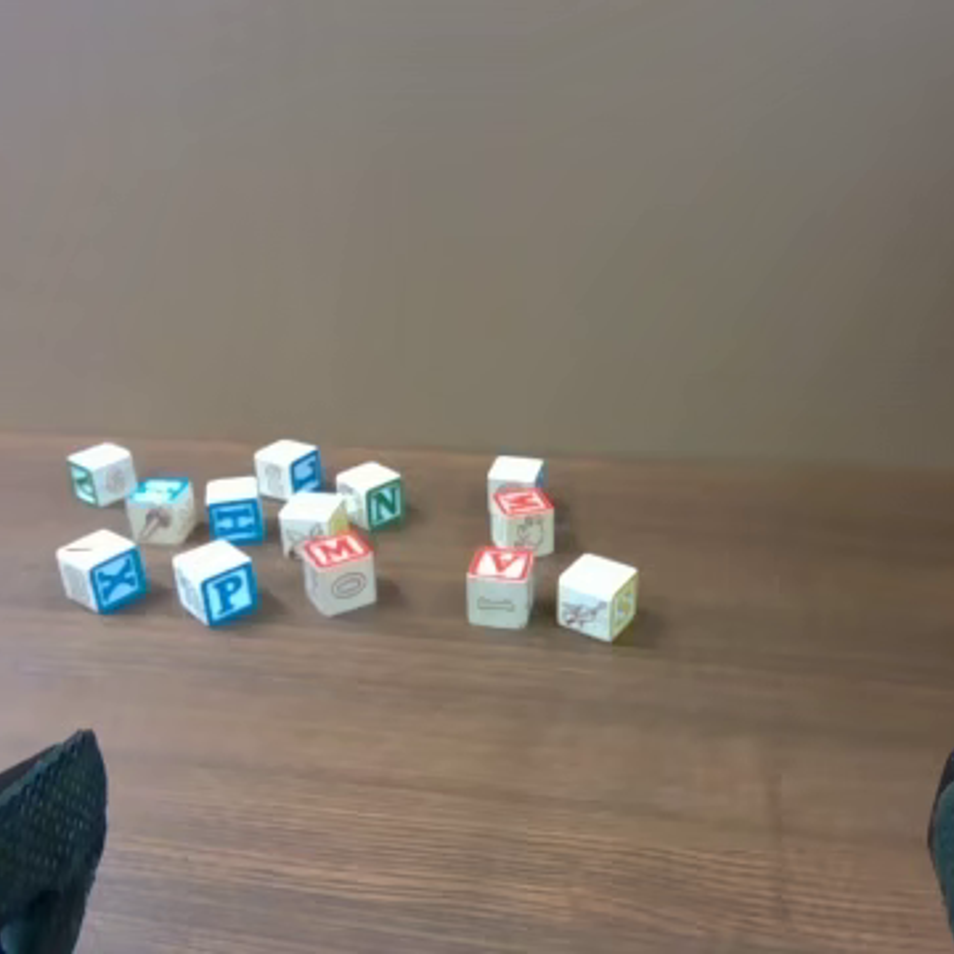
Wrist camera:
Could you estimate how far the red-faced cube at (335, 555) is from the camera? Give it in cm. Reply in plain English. The estimated depth of the red-faced cube at (335, 555) from the camera is 44.7 cm.
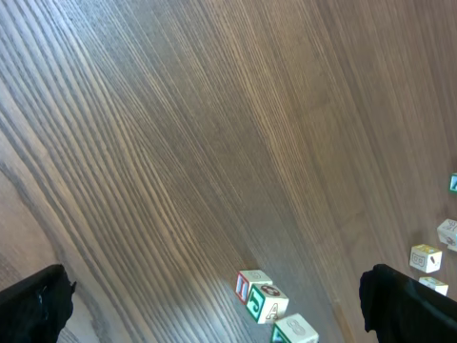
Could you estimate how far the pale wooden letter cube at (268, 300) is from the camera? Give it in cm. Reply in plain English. The estimated depth of the pale wooden letter cube at (268, 300) from the camera is 31.1 cm.
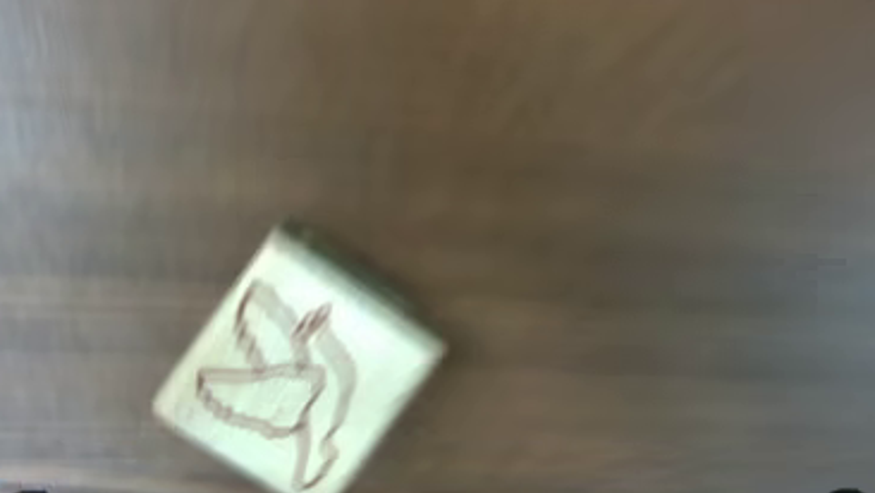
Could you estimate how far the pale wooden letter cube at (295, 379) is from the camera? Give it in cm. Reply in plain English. The estimated depth of the pale wooden letter cube at (295, 379) from the camera is 10.2 cm.
